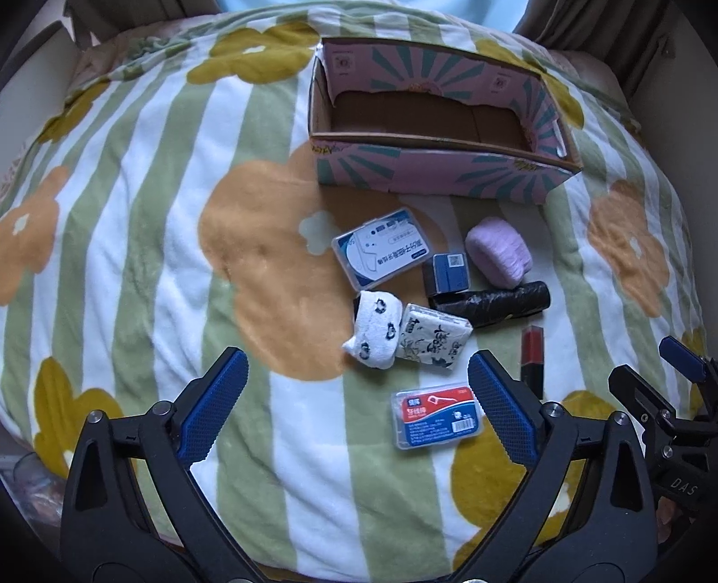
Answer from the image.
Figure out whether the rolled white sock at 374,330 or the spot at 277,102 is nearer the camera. The rolled white sock at 374,330
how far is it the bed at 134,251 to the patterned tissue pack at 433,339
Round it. 0.39 metres
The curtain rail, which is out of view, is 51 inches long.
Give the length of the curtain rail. The curtain rail is 51 inches long.
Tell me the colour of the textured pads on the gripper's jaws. The textured pads are blue.
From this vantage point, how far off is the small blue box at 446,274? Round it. 0.26 metres
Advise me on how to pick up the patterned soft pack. Grip it gently by its sides so that the soft pack isn't crushed.
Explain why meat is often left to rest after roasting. Resting lets the juices settle back through the meat, so it stays moist when carved.
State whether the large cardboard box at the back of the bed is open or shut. The large cardboard box is open at the top.
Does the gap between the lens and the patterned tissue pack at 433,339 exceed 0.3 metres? No
